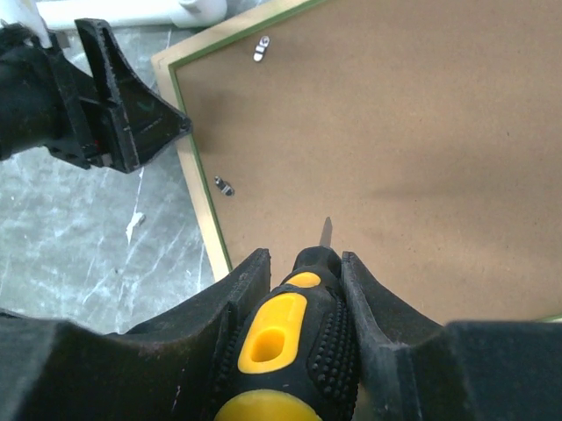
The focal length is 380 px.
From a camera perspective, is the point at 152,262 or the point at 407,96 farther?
the point at 152,262

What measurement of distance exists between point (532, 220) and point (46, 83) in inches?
13.79

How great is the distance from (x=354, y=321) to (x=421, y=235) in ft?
0.746

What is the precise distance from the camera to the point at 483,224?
28.2cm

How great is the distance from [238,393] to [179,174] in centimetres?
32.0

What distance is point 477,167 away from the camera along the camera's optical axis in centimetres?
28.4

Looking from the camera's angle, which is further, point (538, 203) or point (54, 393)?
point (538, 203)

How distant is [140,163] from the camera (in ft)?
0.982

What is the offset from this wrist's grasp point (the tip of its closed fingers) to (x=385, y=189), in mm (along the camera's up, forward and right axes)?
(35, 155, 76)

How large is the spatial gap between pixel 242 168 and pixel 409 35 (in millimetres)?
180

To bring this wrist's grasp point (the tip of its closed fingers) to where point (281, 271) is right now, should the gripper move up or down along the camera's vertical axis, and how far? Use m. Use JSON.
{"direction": "down", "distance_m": 0.034}

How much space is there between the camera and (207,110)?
35.4cm

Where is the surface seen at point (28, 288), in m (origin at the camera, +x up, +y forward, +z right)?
(-0.082, 0.427, -0.264)

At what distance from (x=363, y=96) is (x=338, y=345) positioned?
263 mm

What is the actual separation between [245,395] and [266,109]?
0.291m

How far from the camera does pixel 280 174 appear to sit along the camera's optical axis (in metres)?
0.332

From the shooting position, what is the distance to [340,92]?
31.7cm

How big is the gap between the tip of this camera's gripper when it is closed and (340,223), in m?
0.171

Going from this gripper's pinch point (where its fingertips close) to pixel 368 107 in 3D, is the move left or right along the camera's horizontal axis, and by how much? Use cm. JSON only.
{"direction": "right", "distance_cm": 6.3}

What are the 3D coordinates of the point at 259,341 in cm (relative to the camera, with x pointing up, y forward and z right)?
(-2.9, 8.6, -0.5)

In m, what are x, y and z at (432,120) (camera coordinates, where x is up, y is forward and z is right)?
(0.072, 0.294, 0.122)

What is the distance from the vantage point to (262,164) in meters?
0.337

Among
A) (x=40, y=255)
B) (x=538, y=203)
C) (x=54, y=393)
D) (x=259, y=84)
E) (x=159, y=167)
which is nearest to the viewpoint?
(x=54, y=393)

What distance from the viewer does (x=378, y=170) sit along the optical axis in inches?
12.05

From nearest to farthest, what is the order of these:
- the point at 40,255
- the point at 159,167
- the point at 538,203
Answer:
1. the point at 538,203
2. the point at 159,167
3. the point at 40,255

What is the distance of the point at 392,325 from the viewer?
74 millimetres

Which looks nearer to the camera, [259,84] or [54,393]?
[54,393]
